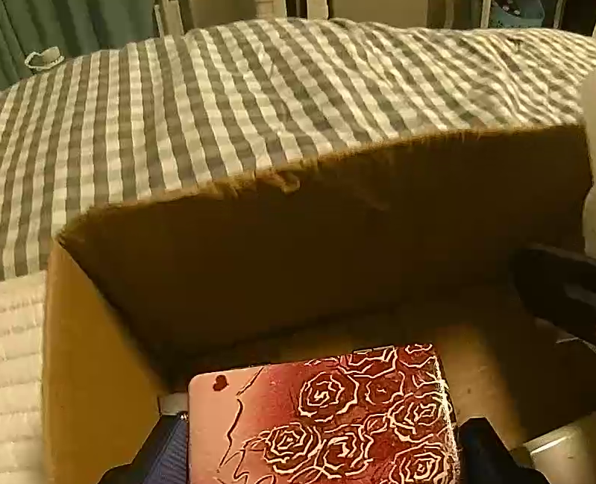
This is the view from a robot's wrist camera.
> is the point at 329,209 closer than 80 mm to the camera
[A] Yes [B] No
[B]
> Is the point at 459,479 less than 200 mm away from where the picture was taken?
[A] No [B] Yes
[B]
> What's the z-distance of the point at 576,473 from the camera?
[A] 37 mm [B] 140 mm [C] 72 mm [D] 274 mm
[B]
